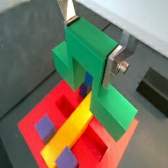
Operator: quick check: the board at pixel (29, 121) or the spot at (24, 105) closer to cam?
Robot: The board at pixel (29, 121).
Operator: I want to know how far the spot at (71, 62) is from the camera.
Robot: ~6.5 inches.
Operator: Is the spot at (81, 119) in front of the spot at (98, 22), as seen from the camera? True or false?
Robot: True.
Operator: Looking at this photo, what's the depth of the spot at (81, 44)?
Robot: ~4.9 inches.
